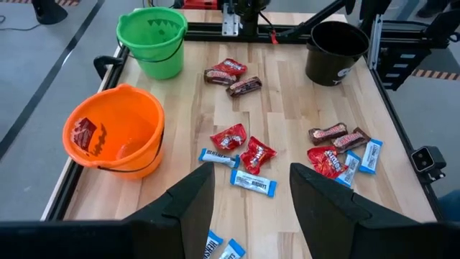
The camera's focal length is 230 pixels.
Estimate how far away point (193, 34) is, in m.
0.74
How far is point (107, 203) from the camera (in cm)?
45.7
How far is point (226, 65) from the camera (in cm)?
66.8
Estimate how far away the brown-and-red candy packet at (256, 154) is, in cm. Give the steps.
True size ≈ 6.9 cm
Edges: (247, 170), (264, 144)
Size in pixels = √((264 − 247)² + (170 − 144)²) = 31 px
Depth = focal length × true size / size in pixels = 230 × 6.9 / 31 = 51.2 cm
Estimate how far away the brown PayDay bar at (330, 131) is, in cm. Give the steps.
True size ≈ 9.0 cm
Edges: (310, 137), (346, 128)
Size in pixels = √((346 − 310)² + (137 − 128)²) = 37 px
Depth = focal length × true size / size in pixels = 230 × 9.0 / 37 = 55.9 cm
